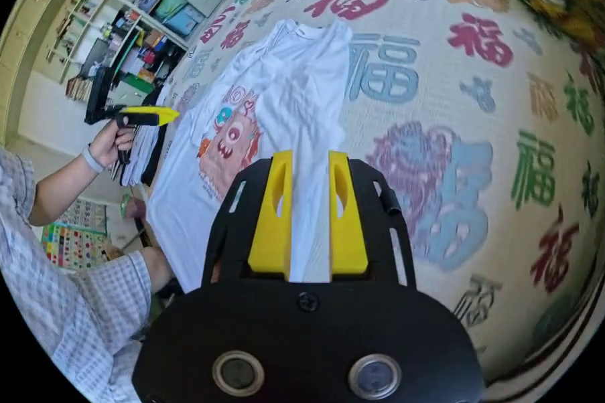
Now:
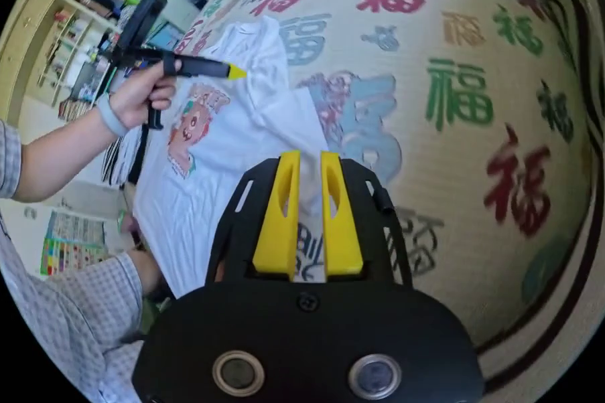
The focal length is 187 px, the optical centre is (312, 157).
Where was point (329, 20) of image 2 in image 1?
[419, 50]
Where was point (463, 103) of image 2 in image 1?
[537, 183]
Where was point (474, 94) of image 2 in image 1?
[545, 175]
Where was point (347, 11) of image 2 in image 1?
[438, 43]
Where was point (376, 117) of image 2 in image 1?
[473, 190]
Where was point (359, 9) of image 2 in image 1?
[451, 45]
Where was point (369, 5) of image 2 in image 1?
[462, 44]
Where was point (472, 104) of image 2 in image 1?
[542, 185]
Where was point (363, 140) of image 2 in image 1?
[459, 212]
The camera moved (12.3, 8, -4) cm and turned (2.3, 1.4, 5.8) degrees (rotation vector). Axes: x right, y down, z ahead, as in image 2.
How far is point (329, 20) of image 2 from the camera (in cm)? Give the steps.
Same point in image 1: (419, 50)
Lens distortion: too large to triangulate
Depth by eye ~ 30.8 cm
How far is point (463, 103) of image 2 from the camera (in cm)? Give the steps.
Same point in image 1: (537, 183)
Lens distortion: too large to triangulate
Depth by eye ~ 18.8 cm
